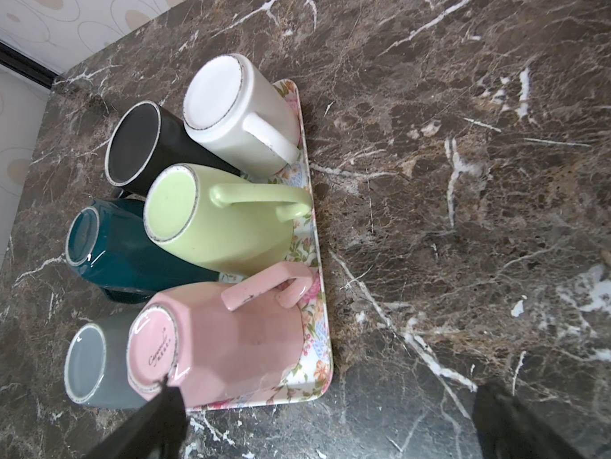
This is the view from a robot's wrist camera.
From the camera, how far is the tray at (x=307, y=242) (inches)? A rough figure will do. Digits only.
11
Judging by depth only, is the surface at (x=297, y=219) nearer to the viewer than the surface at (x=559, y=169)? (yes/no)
no
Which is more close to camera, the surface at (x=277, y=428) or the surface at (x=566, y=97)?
surface at (x=566, y=97)
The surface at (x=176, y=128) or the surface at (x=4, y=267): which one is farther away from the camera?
surface at (x=4, y=267)
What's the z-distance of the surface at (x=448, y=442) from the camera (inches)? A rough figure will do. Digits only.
8
